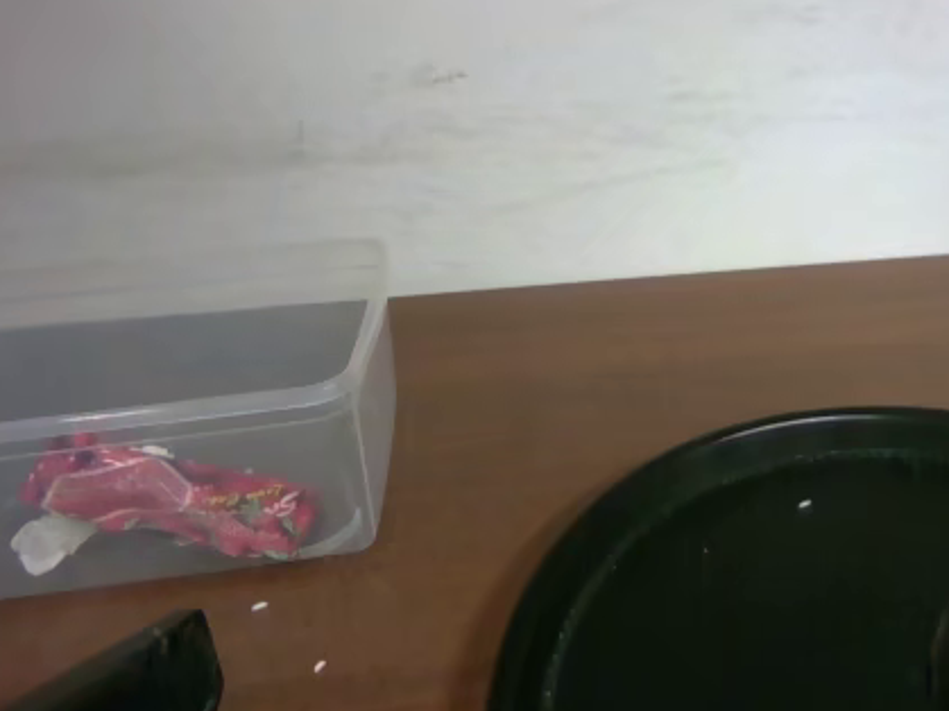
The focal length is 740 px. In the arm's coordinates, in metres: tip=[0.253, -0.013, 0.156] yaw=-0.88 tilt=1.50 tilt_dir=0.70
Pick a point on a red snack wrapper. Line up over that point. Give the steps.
Red snack wrapper: pixel (112, 485)
Where the gripper would land: below the image
Error right in the image ≈ -0.198 m
Error up in the image ≈ 0.173 m
Image right, in the arm's axes = (cos(yaw), sin(yaw)) = (cos(-0.88), sin(-0.88)) = (0.637, -0.771)
Image up, in the arm's axes = (-sin(yaw), cos(yaw)) = (0.771, 0.637)
Move = error right × image right + error up × image up = -0.198 × (0.637, -0.771) + 0.173 × (0.771, 0.637) = (0.007, 0.263) m
Goal = tip + move = (0.253, -0.013) + (0.007, 0.263) = (0.260, 0.250) m
Length of the move = √(0.007² + 0.263²) = 0.263 m
Already lined up (within 0.02 m)? 0.263 ≥ 0.02, so no
